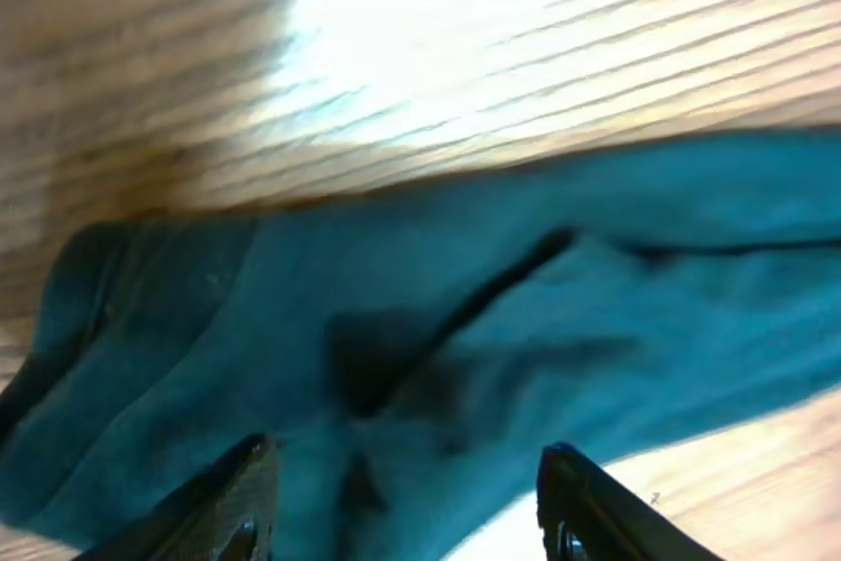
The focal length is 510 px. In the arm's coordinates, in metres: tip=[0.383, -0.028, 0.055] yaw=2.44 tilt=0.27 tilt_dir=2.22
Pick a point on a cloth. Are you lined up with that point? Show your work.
Cloth: at (603, 301)
Going straight down, the gripper lands at: (367, 333)
Gap right in the picture ≈ 0.064 m
Gap up in the picture ≈ 0.003 m
Picture right, in the arm's axes = (cos(yaw), sin(yaw)) = (cos(2.44), sin(2.44)) = (-0.764, 0.645)
Picture up, in the arm's axes = (-sin(yaw), cos(yaw)) = (-0.645, -0.764)
Move = gap right * picture right + gap up * picture up = 0.064 * (-0.764, 0.645) + 0.003 * (-0.645, -0.764) = (-0.051, 0.039) m
Target = tip + move = (0.383, -0.028) + (-0.051, 0.039) = (0.332, 0.011) m
Distance to move = sqrt((-0.051)^2 + 0.039^2) = 0.064 m
Lined up (within 0.02 m)? 0.064 >= 0.02, so no
